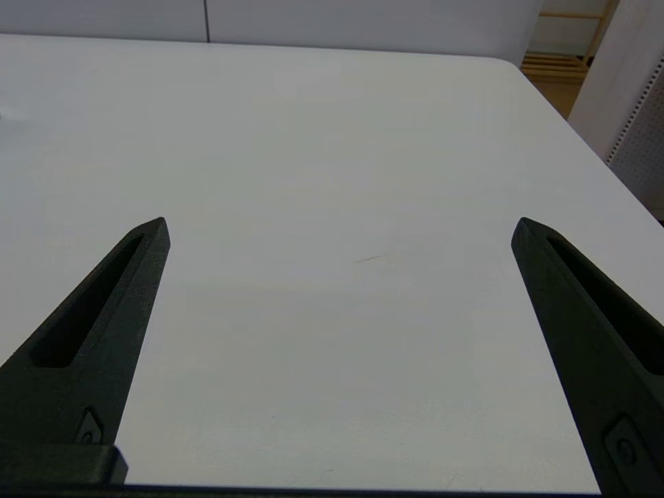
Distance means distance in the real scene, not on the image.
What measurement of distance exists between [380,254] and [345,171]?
0.330 ft

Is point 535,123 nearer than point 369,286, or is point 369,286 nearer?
point 369,286

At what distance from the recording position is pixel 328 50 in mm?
585

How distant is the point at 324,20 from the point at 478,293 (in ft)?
1.396

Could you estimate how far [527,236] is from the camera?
128 mm

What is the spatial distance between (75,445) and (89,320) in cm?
3.3

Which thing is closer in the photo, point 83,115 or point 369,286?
point 369,286

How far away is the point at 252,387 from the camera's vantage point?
0.819ft

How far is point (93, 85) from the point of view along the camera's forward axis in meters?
0.481

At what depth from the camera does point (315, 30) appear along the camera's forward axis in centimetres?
57.8

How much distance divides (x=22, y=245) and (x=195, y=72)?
30.5 centimetres

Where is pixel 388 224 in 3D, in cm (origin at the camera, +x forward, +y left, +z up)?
(35.1, -4.3, 1.9)

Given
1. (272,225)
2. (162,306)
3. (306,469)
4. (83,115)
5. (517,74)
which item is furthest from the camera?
(517,74)

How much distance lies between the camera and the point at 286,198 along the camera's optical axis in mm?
363

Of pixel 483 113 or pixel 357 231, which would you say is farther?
pixel 483 113

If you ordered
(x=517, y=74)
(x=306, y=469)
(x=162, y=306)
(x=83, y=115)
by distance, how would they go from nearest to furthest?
(x=306, y=469), (x=162, y=306), (x=83, y=115), (x=517, y=74)

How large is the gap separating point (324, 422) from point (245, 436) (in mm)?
43

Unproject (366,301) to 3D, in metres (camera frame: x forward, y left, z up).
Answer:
(0.298, -0.022, -0.034)

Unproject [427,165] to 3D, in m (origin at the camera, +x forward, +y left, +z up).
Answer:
(0.411, -0.085, 0.075)

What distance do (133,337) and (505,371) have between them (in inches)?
9.04

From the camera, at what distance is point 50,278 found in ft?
0.947

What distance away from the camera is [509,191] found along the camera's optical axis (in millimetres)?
394

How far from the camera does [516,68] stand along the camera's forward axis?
0.592m
